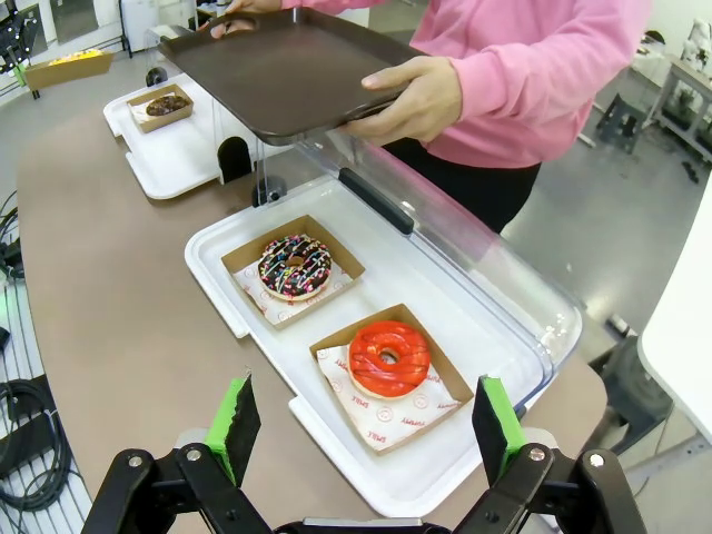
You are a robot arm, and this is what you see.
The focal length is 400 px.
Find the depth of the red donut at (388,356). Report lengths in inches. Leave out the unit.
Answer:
17.5
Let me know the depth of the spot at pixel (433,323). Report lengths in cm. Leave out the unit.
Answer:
50.2
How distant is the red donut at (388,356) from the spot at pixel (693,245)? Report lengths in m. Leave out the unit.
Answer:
0.794
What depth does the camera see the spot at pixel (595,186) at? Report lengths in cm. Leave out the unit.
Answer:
235.9
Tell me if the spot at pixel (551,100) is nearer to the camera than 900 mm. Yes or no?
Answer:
Yes.
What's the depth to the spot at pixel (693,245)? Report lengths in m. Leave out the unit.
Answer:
0.692
